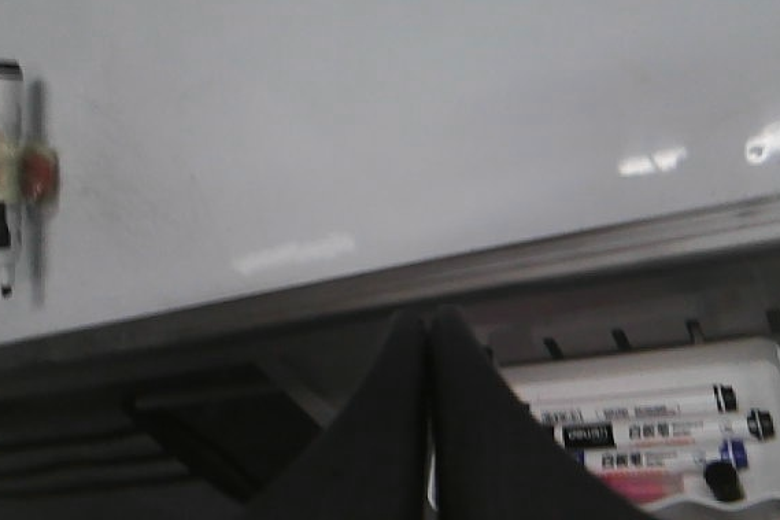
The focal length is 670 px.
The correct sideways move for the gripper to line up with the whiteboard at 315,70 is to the left.
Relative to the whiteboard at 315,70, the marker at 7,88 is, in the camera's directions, 17.8 centimeters to the left, 0.2 centimeters down and 5.3 centimeters forward.
